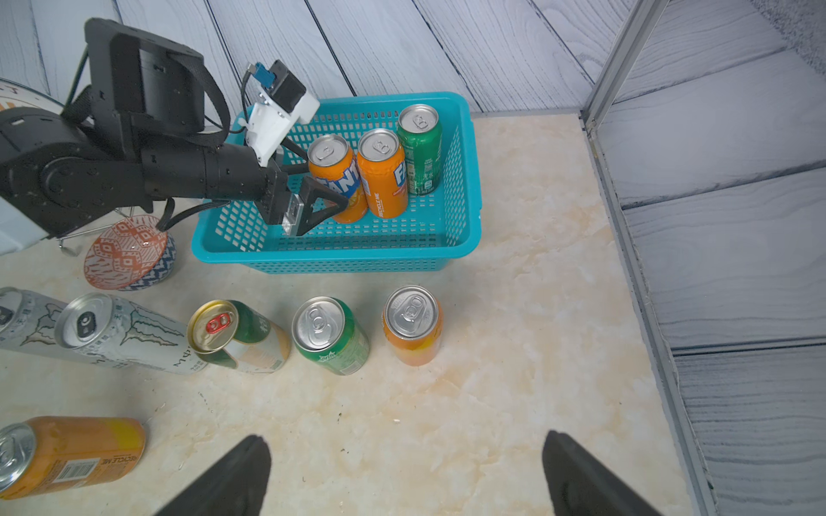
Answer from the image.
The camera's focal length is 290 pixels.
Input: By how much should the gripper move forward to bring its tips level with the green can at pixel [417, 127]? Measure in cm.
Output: About 35.8 centimetres, forward only.
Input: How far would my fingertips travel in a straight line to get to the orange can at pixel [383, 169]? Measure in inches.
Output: My estimate: 12.9 inches.
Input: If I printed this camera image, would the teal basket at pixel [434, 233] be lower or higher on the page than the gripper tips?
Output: In the camera image, the teal basket at pixel [434, 233] appears higher than the gripper tips.
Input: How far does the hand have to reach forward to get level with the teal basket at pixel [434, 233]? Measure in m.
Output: It's 0.363 metres.
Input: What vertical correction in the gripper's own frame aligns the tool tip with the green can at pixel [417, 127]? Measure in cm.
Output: For the arm to point straight at the green can at pixel [417, 127], its up/down shift in gripper coordinates is 7.9 centimetres up.
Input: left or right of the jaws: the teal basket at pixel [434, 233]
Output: Going by the photo, right.
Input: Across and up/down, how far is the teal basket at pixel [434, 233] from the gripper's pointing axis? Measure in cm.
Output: Move the gripper 3.8 centimetres right and 5.9 centimetres down.
